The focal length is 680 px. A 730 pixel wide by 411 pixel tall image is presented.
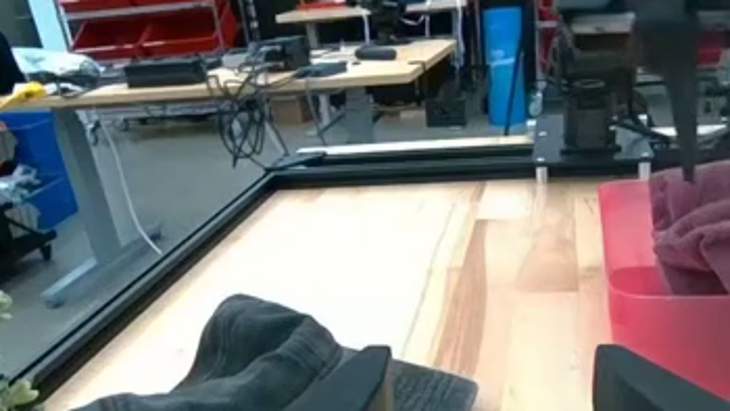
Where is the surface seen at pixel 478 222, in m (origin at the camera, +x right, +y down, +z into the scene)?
(0.109, 0.016, 0.637)

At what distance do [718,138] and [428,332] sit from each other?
0.434 meters

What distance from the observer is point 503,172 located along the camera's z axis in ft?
2.444

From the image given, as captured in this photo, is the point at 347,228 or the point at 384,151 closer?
the point at 347,228

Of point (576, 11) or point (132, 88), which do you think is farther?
point (132, 88)

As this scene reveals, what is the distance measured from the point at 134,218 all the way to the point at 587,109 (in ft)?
7.798

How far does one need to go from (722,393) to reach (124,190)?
269.9 cm

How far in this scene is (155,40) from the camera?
12.348 feet

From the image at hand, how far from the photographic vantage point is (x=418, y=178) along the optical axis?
0.770 meters

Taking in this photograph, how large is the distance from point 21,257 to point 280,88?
4.654 feet

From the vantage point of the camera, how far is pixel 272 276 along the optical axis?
587mm

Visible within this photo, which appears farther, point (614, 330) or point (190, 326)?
point (190, 326)

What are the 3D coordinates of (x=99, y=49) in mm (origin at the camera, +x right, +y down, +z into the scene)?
(-1392, -818, 3802)

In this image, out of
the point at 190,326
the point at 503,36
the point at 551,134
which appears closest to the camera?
the point at 190,326

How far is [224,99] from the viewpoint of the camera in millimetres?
2060

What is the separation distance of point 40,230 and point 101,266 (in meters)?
0.424

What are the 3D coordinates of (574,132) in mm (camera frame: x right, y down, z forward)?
(230, -80, 728)

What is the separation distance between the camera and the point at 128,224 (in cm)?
276.4

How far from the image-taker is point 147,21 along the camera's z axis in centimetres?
377.6

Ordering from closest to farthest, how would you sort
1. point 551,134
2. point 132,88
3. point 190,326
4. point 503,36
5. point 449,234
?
1. point 190,326
2. point 449,234
3. point 551,134
4. point 132,88
5. point 503,36

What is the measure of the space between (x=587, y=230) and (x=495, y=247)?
0.085 meters

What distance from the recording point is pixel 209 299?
1.837ft

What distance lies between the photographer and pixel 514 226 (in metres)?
0.614
